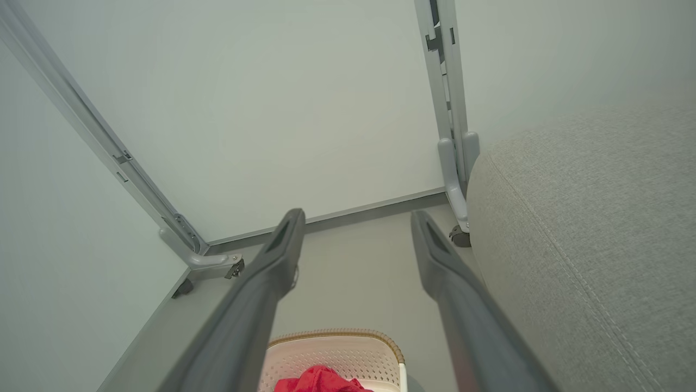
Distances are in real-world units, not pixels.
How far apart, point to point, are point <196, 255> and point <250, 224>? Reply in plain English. About 0.213 metres apart.
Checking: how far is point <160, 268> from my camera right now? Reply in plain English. Approximately 0.854 metres.
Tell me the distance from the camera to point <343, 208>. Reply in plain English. Approximately 0.914 metres.
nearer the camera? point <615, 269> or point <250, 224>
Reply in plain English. The closer one is point <615, 269>.
